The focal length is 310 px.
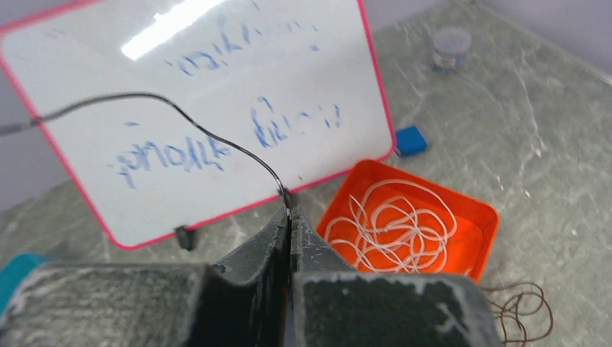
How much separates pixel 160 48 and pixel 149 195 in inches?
7.33

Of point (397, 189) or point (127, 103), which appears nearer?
point (127, 103)

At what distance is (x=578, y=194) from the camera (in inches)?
16.19

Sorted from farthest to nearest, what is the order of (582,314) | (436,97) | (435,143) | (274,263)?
(436,97) → (435,143) → (582,314) → (274,263)

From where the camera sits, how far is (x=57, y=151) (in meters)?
0.38

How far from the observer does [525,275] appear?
0.37 meters

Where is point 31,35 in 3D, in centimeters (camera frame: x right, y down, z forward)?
(-30.5, -15.5, 34.4)

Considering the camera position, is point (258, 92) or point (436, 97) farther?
point (436, 97)

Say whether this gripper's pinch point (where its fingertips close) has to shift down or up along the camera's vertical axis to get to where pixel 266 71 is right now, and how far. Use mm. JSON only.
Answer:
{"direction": "up", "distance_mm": 145}

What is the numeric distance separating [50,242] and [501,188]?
26.92 inches

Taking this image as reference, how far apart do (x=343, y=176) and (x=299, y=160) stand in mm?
88

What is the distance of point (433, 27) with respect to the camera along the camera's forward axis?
633 mm

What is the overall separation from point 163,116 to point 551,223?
1.678 feet

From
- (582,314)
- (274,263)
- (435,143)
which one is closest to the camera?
(274,263)

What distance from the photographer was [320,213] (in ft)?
1.47

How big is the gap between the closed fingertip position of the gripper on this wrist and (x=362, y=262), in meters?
0.28

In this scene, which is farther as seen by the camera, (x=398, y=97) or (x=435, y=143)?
(x=398, y=97)

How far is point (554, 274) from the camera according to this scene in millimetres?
365

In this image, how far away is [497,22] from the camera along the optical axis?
0.61 meters

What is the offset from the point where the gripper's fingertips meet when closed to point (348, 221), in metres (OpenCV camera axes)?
(0.066, 0.046, 0.278)

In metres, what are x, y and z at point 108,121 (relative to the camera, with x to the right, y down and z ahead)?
(-0.242, -0.066, 0.380)

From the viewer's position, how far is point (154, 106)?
38.1 cm

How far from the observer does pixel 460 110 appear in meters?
0.51

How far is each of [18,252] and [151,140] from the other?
317 millimetres

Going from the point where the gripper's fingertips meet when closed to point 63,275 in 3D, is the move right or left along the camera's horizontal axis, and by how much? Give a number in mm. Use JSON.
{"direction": "left", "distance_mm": 20}

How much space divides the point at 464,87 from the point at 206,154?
44.5cm

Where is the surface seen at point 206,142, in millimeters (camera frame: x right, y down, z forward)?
(-128, -43, 401)
